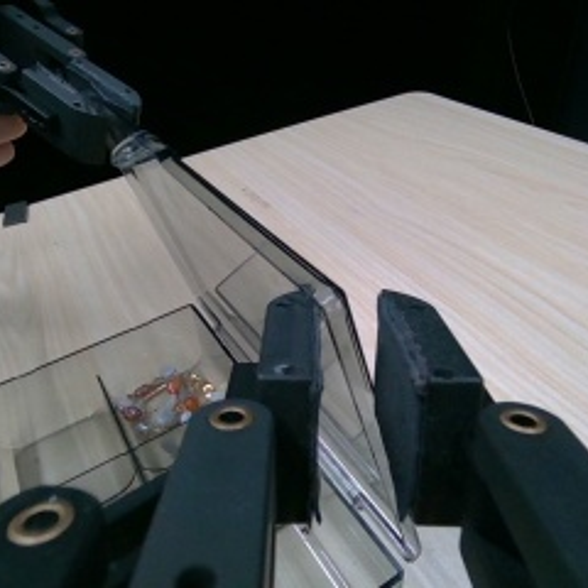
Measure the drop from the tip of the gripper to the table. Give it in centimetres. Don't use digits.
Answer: Fifteen centimetres
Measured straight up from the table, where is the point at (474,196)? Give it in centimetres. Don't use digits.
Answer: Zero centimetres
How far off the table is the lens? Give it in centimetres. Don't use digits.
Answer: Twenty-two centimetres
